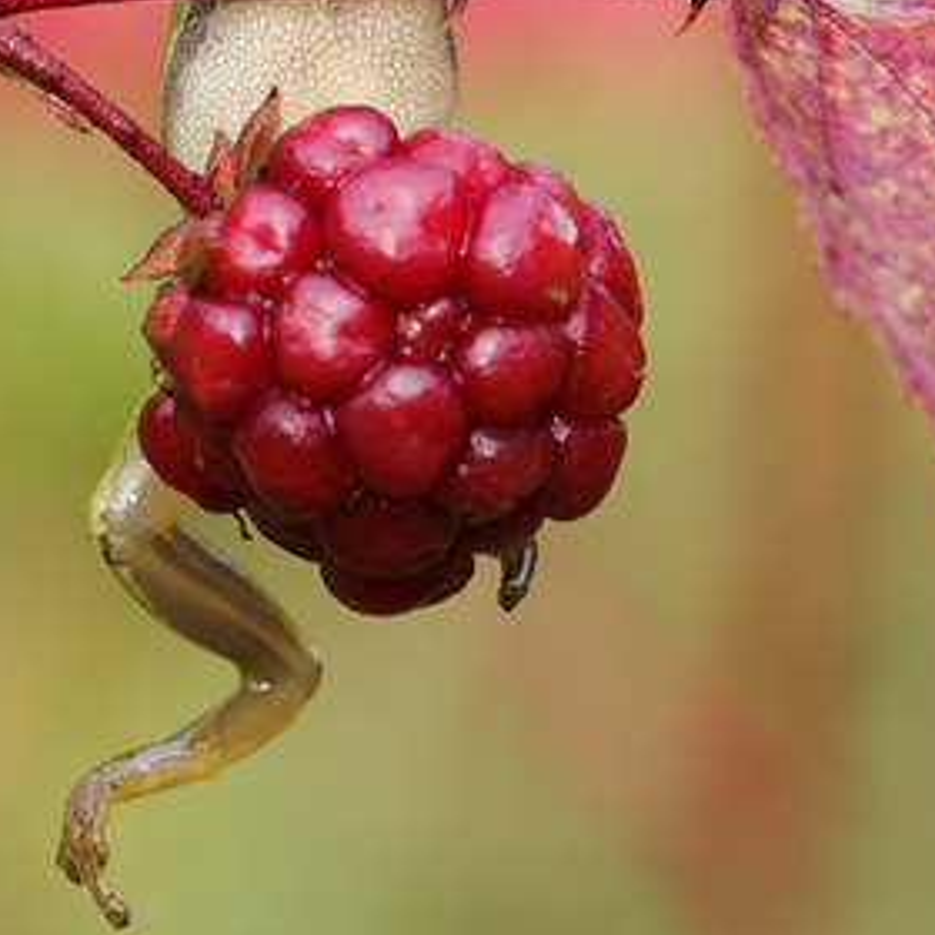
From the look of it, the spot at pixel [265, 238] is ten centimetres from the camera.
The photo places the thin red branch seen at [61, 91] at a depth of ten centimetres.
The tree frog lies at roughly twelve centimetres from the camera.
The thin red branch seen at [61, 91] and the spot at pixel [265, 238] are one centimetre apart.
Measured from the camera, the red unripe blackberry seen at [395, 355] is ten centimetres away.
